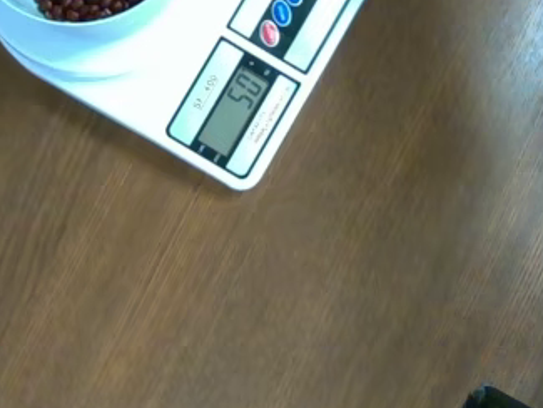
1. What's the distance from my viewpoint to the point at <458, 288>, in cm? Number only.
33.7
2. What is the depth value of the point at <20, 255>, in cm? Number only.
32.6
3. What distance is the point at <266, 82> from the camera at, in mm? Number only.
327
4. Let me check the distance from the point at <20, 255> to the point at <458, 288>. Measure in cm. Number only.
27.0
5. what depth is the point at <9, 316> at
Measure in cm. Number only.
32.1
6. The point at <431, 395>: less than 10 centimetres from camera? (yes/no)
No
